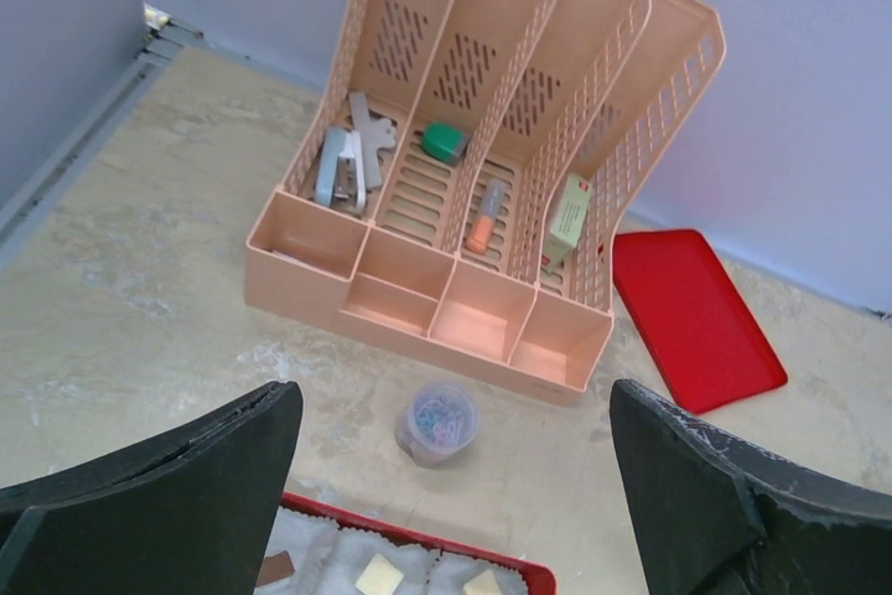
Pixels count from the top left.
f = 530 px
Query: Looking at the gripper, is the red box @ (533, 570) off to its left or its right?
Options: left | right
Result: right
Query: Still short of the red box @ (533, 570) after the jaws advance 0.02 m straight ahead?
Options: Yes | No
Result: Yes
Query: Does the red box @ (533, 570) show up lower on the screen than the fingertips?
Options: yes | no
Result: yes
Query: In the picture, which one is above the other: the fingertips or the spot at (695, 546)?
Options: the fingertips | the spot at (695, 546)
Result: the fingertips
